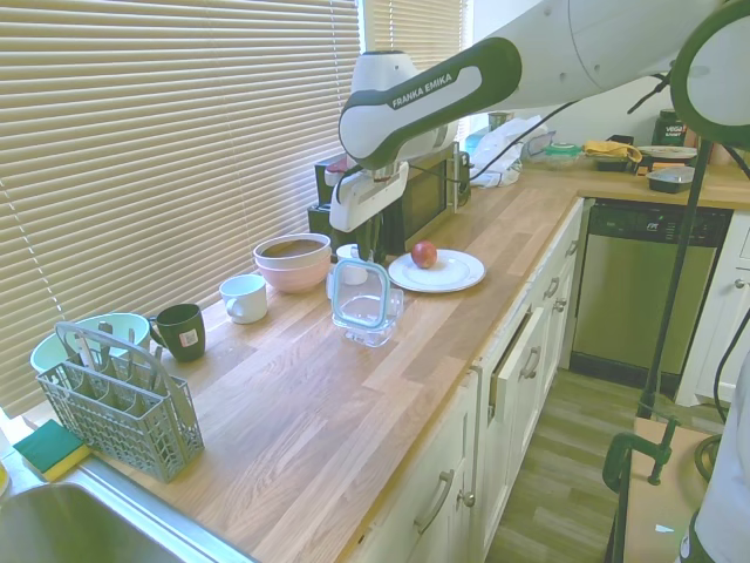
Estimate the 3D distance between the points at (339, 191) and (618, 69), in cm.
39.0
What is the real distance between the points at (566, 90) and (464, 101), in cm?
9.9
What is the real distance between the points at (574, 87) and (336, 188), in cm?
34.9
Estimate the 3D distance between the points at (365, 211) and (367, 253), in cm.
10.9
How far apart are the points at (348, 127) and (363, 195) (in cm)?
16.8
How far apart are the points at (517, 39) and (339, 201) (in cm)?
33.9
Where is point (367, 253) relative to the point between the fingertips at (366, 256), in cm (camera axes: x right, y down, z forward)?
0.2, -0.3, -1.7
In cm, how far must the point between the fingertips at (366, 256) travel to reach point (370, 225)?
7.4
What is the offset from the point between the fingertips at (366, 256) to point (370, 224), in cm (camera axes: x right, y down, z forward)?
0.9, -5.2, -5.5
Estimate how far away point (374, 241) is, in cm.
84.0
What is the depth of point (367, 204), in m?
0.752
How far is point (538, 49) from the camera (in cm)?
44.1
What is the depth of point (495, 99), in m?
0.468
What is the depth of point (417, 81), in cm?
50.7
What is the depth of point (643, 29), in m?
0.388
